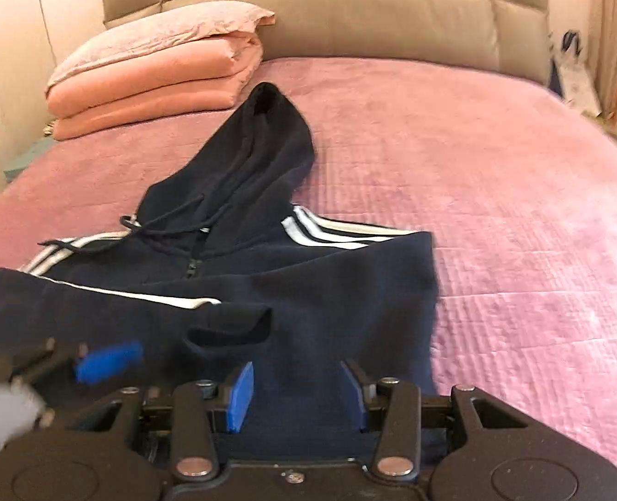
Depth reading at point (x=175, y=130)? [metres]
0.696 m
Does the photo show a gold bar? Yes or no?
no
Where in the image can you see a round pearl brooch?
no round pearl brooch in this image
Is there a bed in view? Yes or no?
yes
